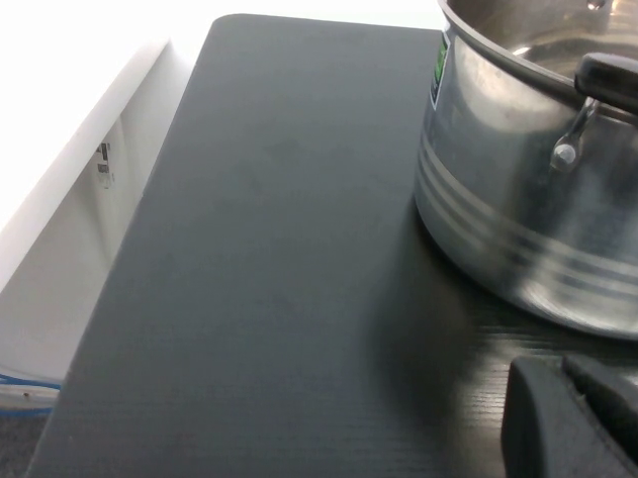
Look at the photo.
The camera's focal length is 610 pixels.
1. Estimate the camera's range to the spot at [210, 343].
27.2 cm
2. How far are the spot at [109, 359] and the pot @ [533, 188] from each other?
19.4 cm
3. Report the depth value at the spot at [633, 331].
29.6 cm
4. Please tell me whether the pot @ [533, 188] or the spot at [83, 249] is farther from the camera.
the spot at [83, 249]
5. How far is the spot at [144, 454] from me, looking through this camera?
22.8 cm
6. How far away from the viewer does the spot at [80, 313] sit?
78.2 cm
